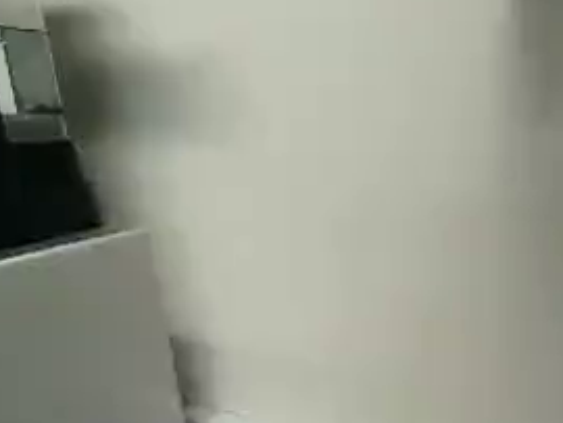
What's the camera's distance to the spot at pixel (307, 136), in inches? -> The depth is 17.4 in.
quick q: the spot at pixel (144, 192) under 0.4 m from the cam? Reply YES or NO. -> NO.
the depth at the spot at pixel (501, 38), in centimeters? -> About 34.8 cm.
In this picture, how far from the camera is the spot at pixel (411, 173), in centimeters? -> Estimated at 39.4 cm.
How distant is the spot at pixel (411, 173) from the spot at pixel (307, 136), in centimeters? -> It comes to 9.5 cm.
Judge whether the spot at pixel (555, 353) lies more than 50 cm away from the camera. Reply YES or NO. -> NO.
